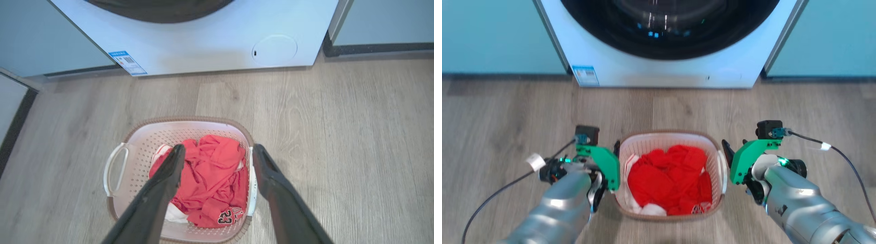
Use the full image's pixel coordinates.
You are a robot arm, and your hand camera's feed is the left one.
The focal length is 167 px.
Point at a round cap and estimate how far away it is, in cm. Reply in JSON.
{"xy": [275, 50], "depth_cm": 42.5}
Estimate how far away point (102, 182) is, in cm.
51.6
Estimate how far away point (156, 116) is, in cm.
56.8
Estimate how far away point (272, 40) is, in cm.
39.8
